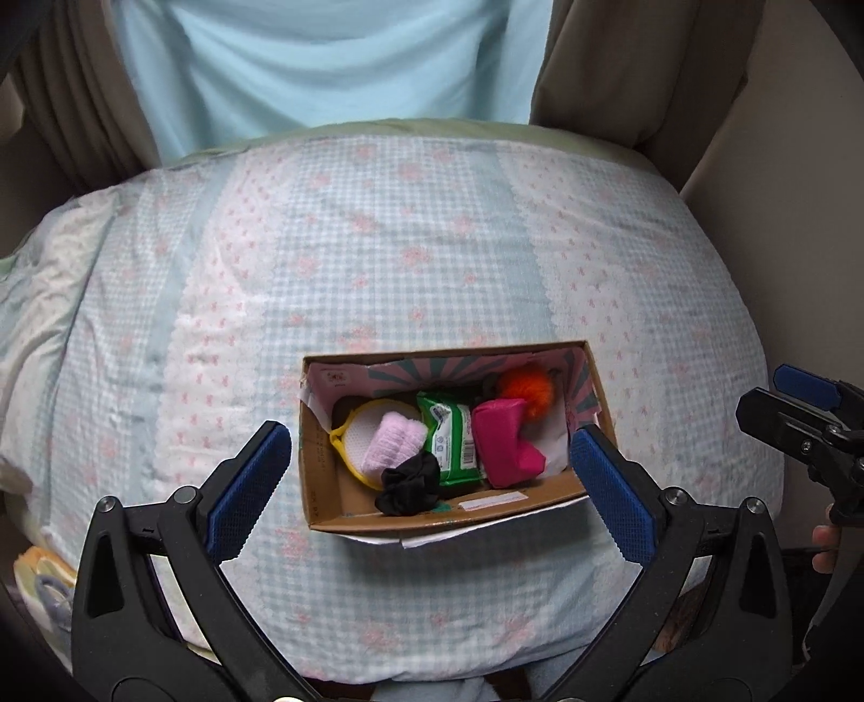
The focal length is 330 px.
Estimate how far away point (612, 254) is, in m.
0.54
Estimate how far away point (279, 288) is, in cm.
47.2
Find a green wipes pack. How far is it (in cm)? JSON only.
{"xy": [451, 439], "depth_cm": 34.7}
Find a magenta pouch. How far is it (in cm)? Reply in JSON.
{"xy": [508, 448], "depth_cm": 32.5}
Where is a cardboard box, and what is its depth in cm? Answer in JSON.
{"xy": [319, 470], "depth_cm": 30.6}
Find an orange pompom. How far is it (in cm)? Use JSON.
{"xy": [526, 384], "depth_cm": 36.0}
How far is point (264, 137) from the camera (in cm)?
65.8
